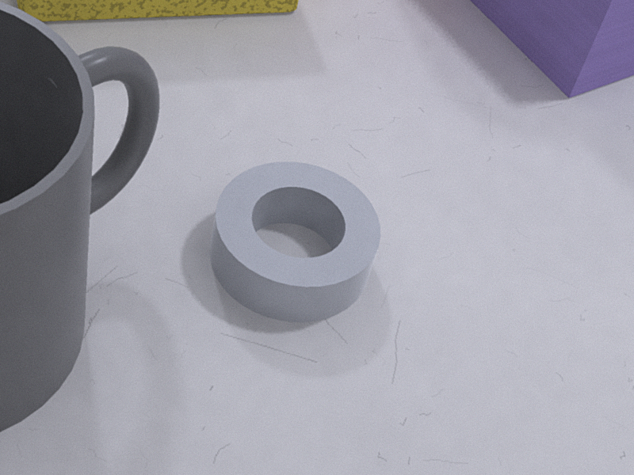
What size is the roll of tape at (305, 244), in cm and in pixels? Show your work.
Real size ≈ 5.4 cm
Edge pixels: (214, 222), (373, 261)
Size in the image = √((373 - 214)² + (261 - 222)²) = 164 px
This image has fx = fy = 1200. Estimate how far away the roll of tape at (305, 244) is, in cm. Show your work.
Depth = focal length × real size / size in the image = 1200 × 5.4 / 164 = 39.5 cm
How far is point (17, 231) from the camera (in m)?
0.292
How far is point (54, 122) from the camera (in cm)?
34.9
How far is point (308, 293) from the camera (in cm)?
38.7
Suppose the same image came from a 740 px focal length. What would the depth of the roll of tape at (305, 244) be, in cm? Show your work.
Depth = focal length × real size / size in the image = 740 × 5.4 / 164 = 24.4 cm
